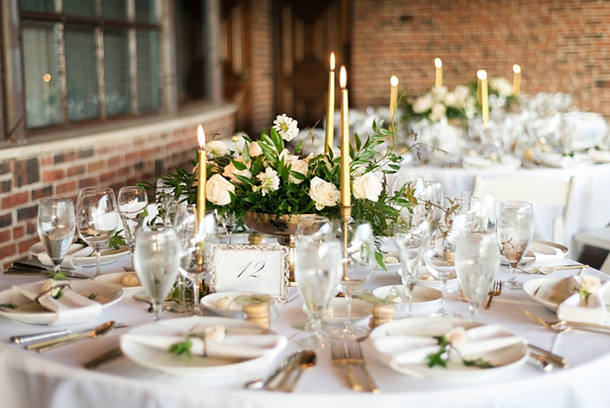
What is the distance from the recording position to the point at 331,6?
7701 mm

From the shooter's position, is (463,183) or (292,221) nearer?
(292,221)

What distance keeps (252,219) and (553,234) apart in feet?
6.56

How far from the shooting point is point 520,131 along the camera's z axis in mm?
4036

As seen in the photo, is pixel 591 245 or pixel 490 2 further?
pixel 490 2

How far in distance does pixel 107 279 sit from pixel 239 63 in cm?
629

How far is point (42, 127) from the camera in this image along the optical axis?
3.40 metres

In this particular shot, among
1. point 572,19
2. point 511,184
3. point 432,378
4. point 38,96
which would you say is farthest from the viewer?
point 572,19

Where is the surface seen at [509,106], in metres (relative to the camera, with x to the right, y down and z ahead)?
(1.56, -0.74, 5.14)

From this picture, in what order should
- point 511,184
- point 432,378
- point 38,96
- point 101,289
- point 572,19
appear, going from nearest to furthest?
1. point 432,378
2. point 101,289
3. point 511,184
4. point 38,96
5. point 572,19

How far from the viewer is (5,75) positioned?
306 cm

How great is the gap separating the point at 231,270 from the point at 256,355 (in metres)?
0.42

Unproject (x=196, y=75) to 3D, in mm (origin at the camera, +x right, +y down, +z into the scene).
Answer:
(-1255, -1488, 7809)

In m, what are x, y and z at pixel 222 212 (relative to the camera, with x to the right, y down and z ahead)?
(-0.20, 0.02, 1.67)

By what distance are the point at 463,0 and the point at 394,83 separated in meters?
5.65

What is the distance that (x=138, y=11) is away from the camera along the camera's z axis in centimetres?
436

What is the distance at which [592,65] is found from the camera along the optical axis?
22.7ft

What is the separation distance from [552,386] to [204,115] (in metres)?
4.39

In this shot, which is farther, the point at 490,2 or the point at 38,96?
the point at 490,2

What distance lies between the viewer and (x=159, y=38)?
4.62 meters

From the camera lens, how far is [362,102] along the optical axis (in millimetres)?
7716

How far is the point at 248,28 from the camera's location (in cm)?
759

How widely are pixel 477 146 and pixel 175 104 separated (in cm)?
213
